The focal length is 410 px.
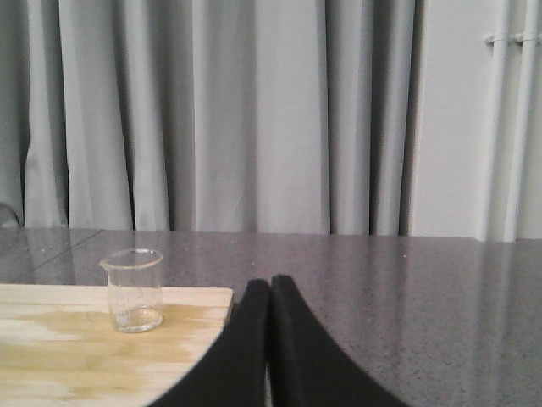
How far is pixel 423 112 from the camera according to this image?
2.405ft

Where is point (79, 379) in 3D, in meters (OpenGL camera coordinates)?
(-0.137, -0.130, -0.294)

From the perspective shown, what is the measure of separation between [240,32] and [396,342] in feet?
1.868

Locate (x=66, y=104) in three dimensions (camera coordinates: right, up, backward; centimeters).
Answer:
(-36.6, 15.8, -73.7)

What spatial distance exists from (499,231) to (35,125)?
848mm

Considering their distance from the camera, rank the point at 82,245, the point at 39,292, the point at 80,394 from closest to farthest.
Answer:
1. the point at 80,394
2. the point at 39,292
3. the point at 82,245

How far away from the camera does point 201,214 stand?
765 millimetres

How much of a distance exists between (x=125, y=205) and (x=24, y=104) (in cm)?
26.5

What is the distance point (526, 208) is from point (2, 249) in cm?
87.3

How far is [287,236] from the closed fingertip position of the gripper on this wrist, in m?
0.630

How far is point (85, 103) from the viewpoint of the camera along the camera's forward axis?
72.4 cm

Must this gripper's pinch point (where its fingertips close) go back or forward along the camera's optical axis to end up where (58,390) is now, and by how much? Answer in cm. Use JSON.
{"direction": "forward", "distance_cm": 16.4}

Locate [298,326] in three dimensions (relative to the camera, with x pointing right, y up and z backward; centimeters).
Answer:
(0.5, -2.8, -8.7)

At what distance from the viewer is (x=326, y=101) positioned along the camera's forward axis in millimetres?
723

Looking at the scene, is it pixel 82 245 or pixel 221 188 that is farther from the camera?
pixel 221 188

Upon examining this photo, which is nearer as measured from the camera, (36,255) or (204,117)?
(36,255)

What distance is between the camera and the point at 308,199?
75.6 cm

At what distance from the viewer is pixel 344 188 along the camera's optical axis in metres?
0.756

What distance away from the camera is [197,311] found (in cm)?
40.0

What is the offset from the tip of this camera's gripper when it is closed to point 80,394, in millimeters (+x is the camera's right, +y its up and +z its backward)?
(-130, -101, -160)

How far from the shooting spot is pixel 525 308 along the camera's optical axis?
1.521 feet

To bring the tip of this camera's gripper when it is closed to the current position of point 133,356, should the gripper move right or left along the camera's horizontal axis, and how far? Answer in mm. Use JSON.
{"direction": "left", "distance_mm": 109}

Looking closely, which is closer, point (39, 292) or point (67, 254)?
point (39, 292)

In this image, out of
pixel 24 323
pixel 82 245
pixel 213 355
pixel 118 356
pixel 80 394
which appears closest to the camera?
pixel 213 355

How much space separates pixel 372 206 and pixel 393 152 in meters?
0.108

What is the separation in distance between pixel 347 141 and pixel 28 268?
53.3 cm

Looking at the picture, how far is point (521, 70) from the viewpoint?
701 mm
